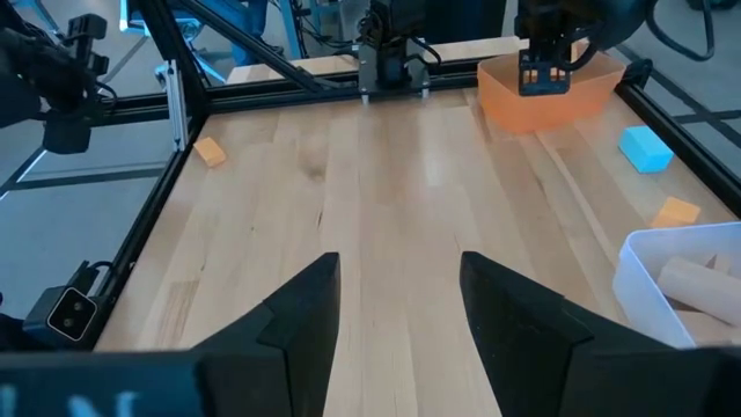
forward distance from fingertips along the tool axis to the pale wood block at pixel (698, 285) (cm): 20
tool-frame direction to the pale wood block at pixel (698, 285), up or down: down
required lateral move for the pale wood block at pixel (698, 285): right
